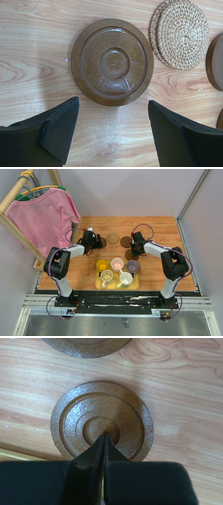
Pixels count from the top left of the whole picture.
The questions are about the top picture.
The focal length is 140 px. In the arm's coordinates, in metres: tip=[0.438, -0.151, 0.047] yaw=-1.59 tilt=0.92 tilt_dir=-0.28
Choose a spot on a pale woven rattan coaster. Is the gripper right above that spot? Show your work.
Pale woven rattan coaster: pixel (179, 32)
Where the gripper would land: (107, 99)
Gap right in the image ≈ 0.105 m
Gap up in the image ≈ 0.096 m
Image right, in the arm's axes = (cos(yaw), sin(yaw)) = (cos(-1.59), sin(-1.59)) = (-0.019, -1.000)
Image up, in the arm's axes = (-sin(yaw), cos(yaw)) = (1.000, -0.019)
Move = gap right * image right + gap up * image up = 0.105 * (-0.019, -1.000) + 0.096 * (1.000, -0.019) = (0.094, -0.107) m
Target = tip + move = (0.438, -0.151) + (0.094, -0.107) = (0.532, -0.258) m
Length of the move = sqrt(0.094^2 + (-0.107)^2) = 0.142 m
Lined up (within 0.02 m)? 0.142 >= 0.02, so no
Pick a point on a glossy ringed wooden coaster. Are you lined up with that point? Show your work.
Glossy ringed wooden coaster: pixel (111, 60)
Where the gripper would land: (107, 99)
Gap right in the image ≈ 0.005 m
Gap up in the image ≈ 0.049 m
Image right, in the arm's axes = (cos(yaw), sin(yaw)) = (cos(-1.59), sin(-1.59)) = (-0.019, -1.000)
Image up, in the arm's axes = (-sin(yaw), cos(yaw)) = (1.000, -0.019)
Move = gap right * image right + gap up * image up = 0.005 * (-0.019, -1.000) + 0.049 * (1.000, -0.019) = (0.049, -0.006) m
Target = tip + move = (0.438, -0.151) + (0.049, -0.006) = (0.487, -0.157) m
Length of the move = sqrt(0.049^2 + (-0.006)^2) = 0.049 m
Lined up (within 0.02 m)? 0.049 >= 0.02, so no
